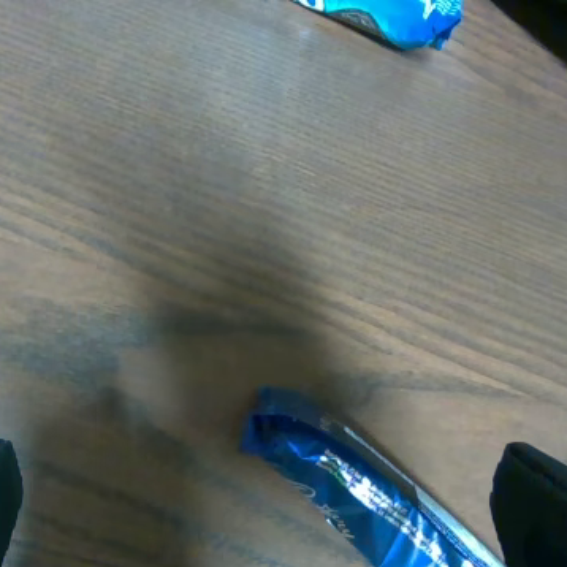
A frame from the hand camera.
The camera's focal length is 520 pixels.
If the photo were flipped vertically, which side would the bright blue packet near 412,22 be on, left or right?
A. right
B. left
A
If a grayscale depth render shows close things white and distant things black, which would be blacker, the blue-edged packet near 377,507 or the bright blue packet near 412,22?
A. the bright blue packet
B. the blue-edged packet
A
Subtracting the camera distance of the blue-edged packet near 377,507 from that of the bright blue packet near 412,22, is the result positive or negative?
A. negative
B. positive
B
